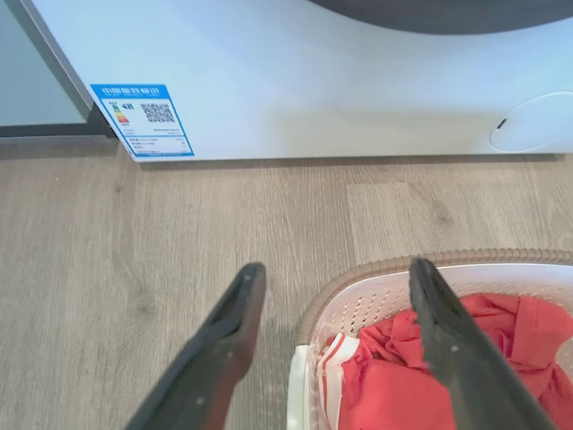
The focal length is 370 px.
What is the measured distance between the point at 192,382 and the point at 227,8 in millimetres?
285

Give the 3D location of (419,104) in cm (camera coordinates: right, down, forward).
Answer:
(14.1, -11.8, 37.3)

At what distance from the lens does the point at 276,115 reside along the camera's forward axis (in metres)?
0.392

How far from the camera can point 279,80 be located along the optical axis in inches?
13.69

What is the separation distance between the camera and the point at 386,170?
1.596 feet

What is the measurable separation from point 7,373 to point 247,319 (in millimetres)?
434

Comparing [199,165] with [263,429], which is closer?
[263,429]

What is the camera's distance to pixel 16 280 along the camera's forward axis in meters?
0.445

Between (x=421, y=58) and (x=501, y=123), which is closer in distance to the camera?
(x=421, y=58)

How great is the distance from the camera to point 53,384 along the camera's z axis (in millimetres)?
389

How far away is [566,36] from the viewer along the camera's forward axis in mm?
288

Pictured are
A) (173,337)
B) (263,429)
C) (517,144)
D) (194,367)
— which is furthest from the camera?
(517,144)

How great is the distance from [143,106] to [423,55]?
271 mm

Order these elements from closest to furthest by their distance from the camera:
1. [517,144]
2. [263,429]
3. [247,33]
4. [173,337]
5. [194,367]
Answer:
[194,367] < [247,33] < [263,429] < [173,337] < [517,144]

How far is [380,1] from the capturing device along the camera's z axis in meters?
0.239

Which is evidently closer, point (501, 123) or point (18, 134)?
point (501, 123)

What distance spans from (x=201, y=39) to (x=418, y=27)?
0.171 meters

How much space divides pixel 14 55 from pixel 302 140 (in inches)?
10.49

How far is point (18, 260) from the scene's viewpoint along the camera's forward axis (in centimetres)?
45.6

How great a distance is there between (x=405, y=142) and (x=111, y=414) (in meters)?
0.426

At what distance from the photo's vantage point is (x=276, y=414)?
1.178ft

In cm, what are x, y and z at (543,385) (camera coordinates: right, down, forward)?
(23.3, 15.7, 29.1)

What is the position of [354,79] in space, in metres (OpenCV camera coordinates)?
(0.065, -0.129, 0.344)
